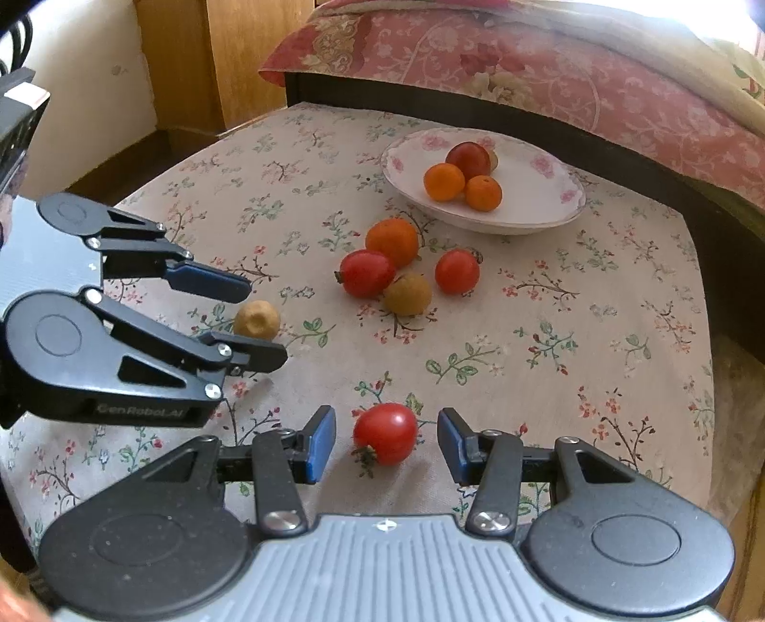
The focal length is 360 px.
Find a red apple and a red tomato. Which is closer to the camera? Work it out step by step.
Red apple: pixel (471, 158), depth ~ 27.6 cm
Red tomato: pixel (386, 428), depth ~ 13.5 cm
Compare the depths: 13.5 < 27.6
Closer: red tomato
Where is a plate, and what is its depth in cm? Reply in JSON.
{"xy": [543, 195], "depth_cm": 29.1}
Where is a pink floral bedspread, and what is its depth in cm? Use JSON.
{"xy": [572, 81], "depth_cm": 28.4}
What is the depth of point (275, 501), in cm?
6.3
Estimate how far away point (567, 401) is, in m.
0.182
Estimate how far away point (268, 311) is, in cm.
19.1
